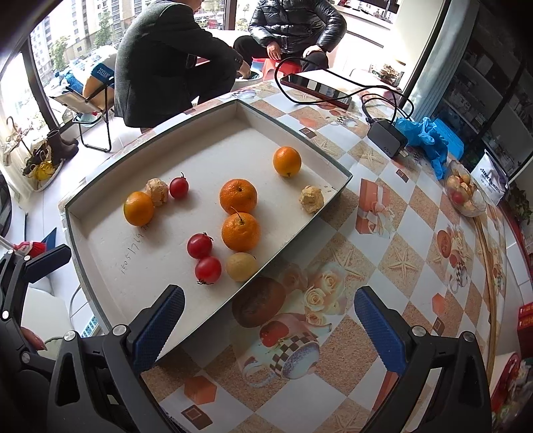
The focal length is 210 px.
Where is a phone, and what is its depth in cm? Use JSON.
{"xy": [316, 88], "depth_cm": 37.5}
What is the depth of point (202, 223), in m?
0.205
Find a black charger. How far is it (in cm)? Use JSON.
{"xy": [388, 138], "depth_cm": 28.9}
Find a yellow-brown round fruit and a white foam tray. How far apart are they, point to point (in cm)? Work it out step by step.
Yellow-brown round fruit: pixel (241, 266), depth: about 16.9 cm
White foam tray: pixel (100, 246), depth: about 17.4 cm
Difference in the image plane: about 16.9 cm
Depth difference = 17.4 - 16.9 = 0.5 cm
Straight-line distance = sqrt(difference in the image plane^2 + depth difference^2) = sqrt(16.9^2 + 0.5^2) = 16.9 cm
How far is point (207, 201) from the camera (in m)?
0.218
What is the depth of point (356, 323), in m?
0.179
